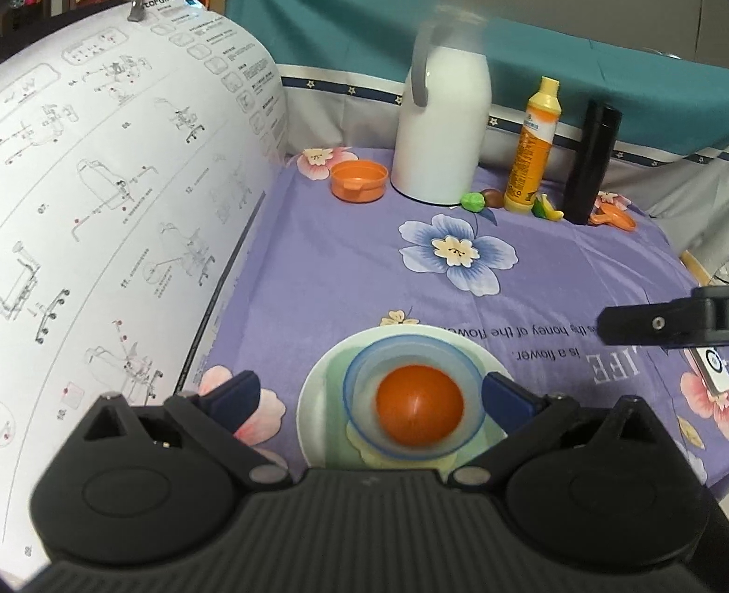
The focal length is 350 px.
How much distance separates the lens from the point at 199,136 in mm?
371

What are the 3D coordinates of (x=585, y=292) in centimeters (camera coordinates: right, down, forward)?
(31.1, -0.5, 41.9)

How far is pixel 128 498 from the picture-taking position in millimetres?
45

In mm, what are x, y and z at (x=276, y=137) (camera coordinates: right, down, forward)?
(-158, -284, 563)

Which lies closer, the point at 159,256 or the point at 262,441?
the point at 262,441

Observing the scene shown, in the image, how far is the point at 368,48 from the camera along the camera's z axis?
53.5 centimetres

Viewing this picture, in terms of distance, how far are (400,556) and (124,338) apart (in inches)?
12.60

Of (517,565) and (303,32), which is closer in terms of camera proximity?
(517,565)

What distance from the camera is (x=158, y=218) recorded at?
31.5 centimetres

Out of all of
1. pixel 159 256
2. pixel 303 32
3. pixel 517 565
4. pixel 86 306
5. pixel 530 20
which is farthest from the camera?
pixel 303 32

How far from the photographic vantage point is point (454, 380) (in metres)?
0.256

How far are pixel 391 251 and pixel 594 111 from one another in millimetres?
437

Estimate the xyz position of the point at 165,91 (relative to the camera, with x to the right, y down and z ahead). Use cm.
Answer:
(-25.3, -25.7, 32.9)

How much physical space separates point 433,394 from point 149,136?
392mm

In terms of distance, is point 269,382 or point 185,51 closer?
point 269,382

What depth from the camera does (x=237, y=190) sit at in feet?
1.450

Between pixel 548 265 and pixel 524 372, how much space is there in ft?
0.698

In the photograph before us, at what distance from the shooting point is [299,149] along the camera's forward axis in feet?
2.221

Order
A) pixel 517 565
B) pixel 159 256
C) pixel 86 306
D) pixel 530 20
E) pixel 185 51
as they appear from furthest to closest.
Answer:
pixel 530 20 > pixel 185 51 > pixel 159 256 > pixel 86 306 > pixel 517 565

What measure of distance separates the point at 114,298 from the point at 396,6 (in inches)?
24.60

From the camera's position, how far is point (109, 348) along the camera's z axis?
250 millimetres

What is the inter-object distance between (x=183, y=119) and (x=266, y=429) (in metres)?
0.369

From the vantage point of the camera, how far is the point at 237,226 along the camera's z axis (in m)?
0.442
